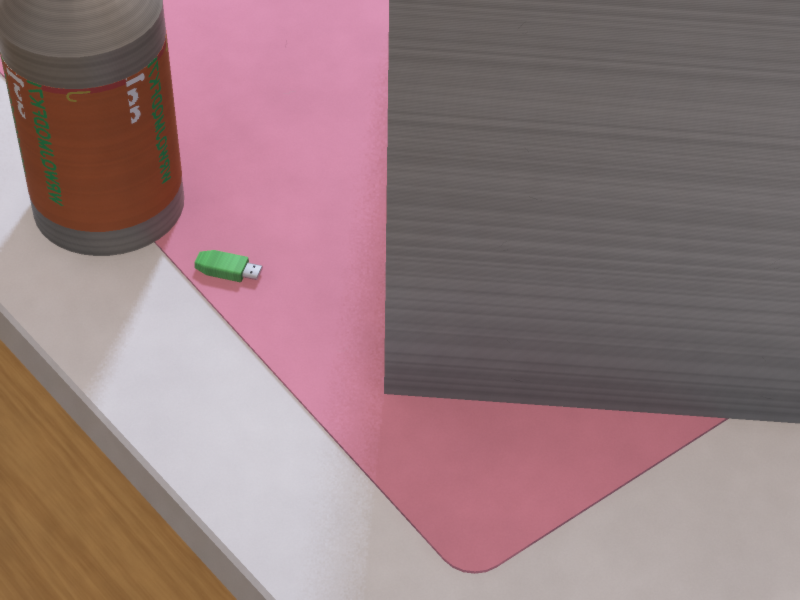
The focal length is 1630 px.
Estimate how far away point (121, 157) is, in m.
0.686
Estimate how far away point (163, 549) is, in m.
1.697
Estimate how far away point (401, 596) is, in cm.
60.6
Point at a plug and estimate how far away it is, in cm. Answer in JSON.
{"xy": [226, 266], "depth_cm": 71.2}
